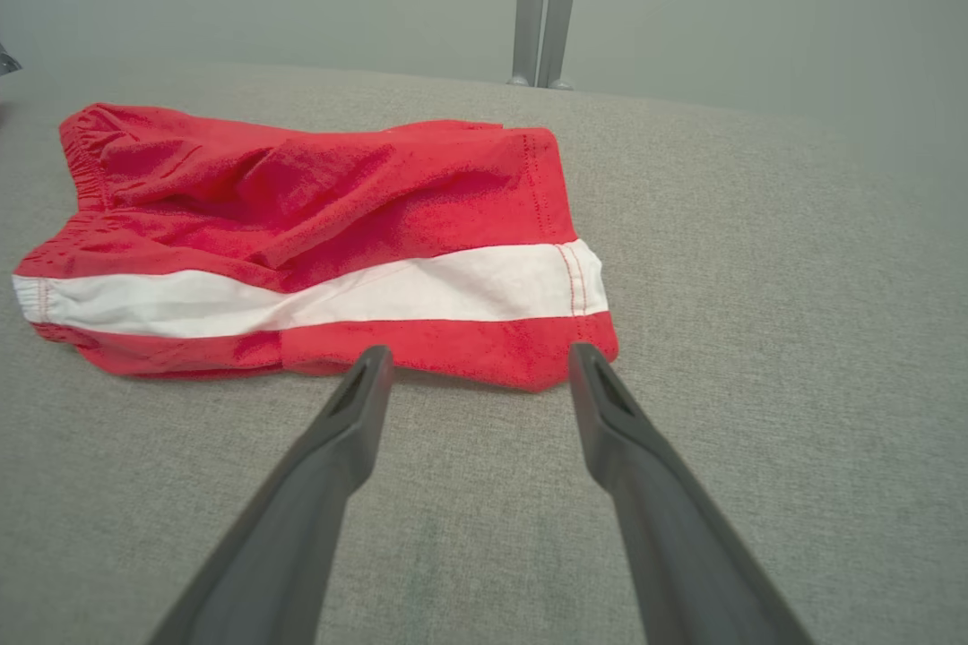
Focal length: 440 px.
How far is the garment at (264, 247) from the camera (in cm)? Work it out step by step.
Actual size ≈ 29.1 cm
Edges: (51, 237), (602, 263)
Size in the image = √((602 - 51)² + (263 - 237)²) = 552 px
Distance = focal length × actual size / size in the image = 440 × 29.1 / 552 = 23.2 cm
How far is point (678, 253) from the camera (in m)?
0.271
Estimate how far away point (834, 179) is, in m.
0.325
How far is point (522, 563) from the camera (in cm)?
18.4
